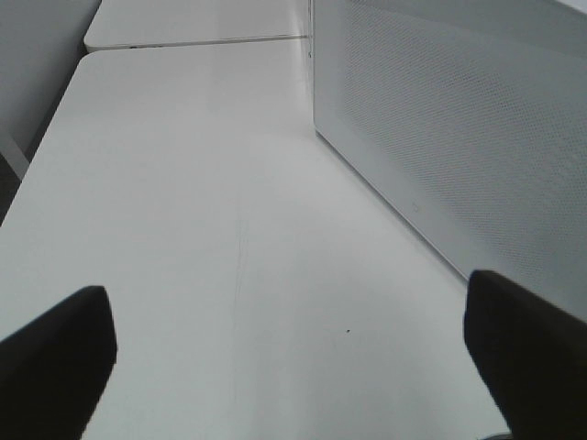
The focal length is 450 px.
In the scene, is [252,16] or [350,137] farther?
[252,16]

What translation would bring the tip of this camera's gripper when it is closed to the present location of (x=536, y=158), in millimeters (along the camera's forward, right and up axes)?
(166, 153, 58)

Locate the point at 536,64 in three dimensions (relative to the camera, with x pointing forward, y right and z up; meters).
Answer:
(0.261, 0.139, 0.077)

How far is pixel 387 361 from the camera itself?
0.363 m

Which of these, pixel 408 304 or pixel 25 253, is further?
pixel 25 253

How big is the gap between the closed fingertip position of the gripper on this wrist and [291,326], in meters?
0.277

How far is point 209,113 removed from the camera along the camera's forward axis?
592mm

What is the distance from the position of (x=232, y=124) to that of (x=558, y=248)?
392 millimetres

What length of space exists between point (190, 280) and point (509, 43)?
31.8 centimetres

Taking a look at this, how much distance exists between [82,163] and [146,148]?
0.075m

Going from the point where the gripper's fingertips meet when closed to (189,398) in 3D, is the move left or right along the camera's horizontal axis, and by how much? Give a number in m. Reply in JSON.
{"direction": "left", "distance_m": 0.079}

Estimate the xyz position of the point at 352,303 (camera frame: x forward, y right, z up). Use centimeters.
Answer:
(39.8, 5.3, -9.1)

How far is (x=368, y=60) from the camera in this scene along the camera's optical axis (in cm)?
39.9

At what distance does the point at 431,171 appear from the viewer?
385mm

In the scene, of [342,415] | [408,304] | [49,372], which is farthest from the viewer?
[408,304]

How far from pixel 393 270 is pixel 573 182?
18.2 cm

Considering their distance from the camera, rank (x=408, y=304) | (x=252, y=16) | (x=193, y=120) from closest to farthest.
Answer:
(x=408, y=304) → (x=193, y=120) → (x=252, y=16)

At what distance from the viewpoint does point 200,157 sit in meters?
0.537

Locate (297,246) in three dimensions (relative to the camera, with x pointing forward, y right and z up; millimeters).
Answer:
(443, 6, -45)

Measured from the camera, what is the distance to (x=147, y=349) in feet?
1.247

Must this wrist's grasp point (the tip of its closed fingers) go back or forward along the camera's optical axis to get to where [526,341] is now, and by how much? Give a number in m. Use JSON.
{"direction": "back", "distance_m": 0.026}

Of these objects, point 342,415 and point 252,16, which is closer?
point 342,415

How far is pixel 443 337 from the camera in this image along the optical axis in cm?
37.4

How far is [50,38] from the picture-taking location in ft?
2.199

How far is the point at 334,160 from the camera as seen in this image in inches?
20.49

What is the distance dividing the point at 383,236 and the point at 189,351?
0.685 feet

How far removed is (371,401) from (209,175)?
0.959 ft
